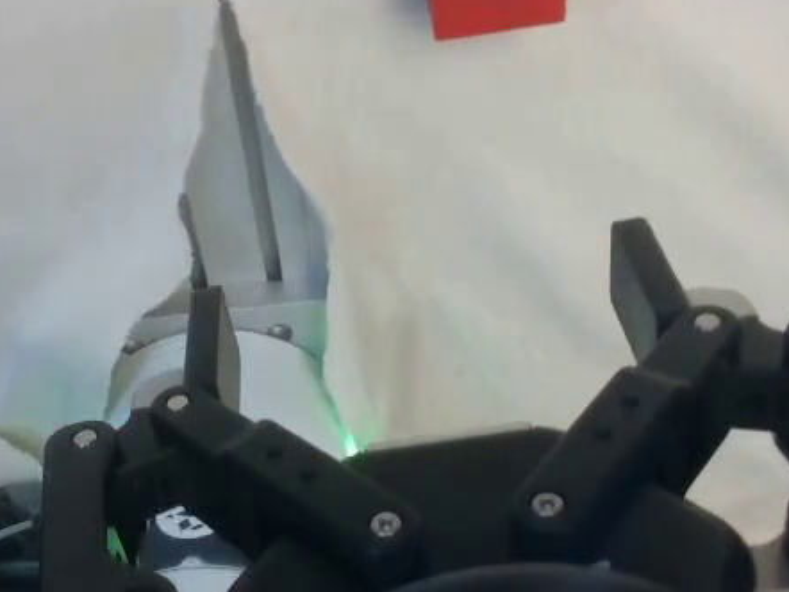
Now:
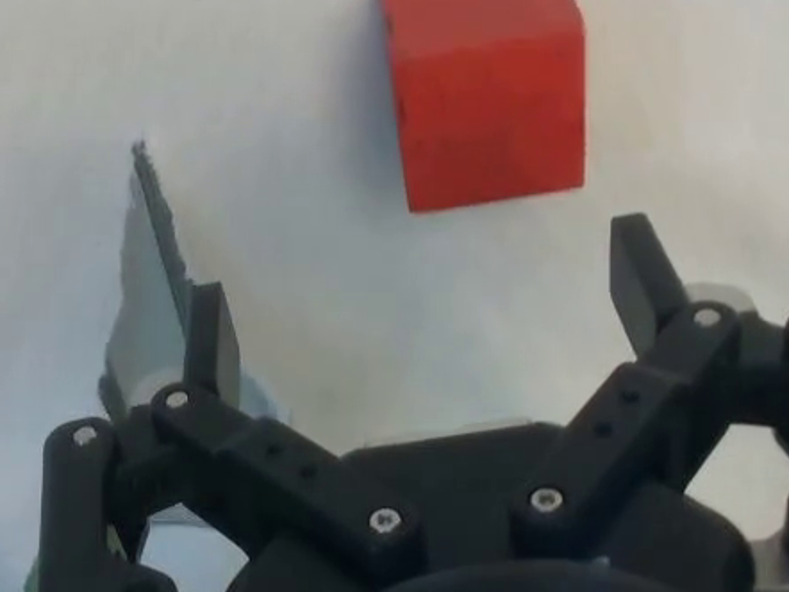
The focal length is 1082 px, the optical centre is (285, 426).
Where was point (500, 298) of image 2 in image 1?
[500, 130]
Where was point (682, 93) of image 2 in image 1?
out of view
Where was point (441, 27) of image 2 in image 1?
out of view
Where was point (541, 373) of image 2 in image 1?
[530, 197]
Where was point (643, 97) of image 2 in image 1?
out of view
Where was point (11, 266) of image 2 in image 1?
[115, 97]
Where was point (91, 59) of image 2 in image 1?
out of view
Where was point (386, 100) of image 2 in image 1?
out of view
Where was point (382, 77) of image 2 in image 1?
out of view
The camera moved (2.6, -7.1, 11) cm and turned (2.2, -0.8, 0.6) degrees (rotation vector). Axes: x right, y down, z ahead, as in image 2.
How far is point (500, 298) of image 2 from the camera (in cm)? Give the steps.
In image 1: (500, 130)
Lens distortion: small
Corrected for the turn = (500, 130) rotated by (-2.2, 0.8, -0.6) degrees = (511, 171)
Parallax in y = 171 - 298 = -127 px
Pixels from centre = 171 - 426 = -255 px
Depth = (focal length * move down - pixels from centre * move ahead) / parallax = (1082 * (-7.1) - (-255) * 11) / (-127) = (-7682.2 - (-2805)) / (-127) = -4877.2 / (-127) = 38.4 cm
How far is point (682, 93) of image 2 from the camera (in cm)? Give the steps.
In image 1: out of view, so can't triangulate
Depth by eye ≈ 33.8 cm
